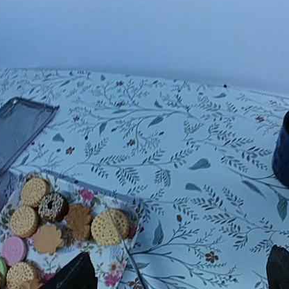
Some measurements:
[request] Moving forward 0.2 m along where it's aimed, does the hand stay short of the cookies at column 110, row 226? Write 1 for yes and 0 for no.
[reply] 0
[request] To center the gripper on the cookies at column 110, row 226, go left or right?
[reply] Easy: left.
